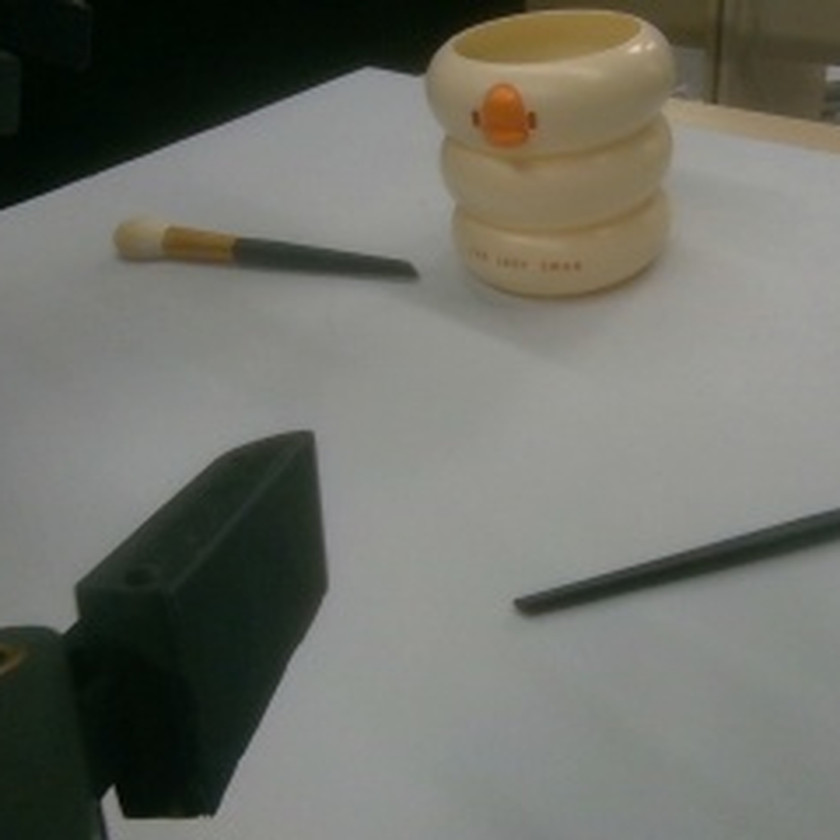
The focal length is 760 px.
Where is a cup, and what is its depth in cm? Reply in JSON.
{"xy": [547, 78], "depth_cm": 27.9}
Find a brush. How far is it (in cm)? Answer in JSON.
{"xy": [145, 236], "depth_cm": 40.2}
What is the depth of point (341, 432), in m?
0.283
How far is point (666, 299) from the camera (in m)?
0.335
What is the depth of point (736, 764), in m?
0.178
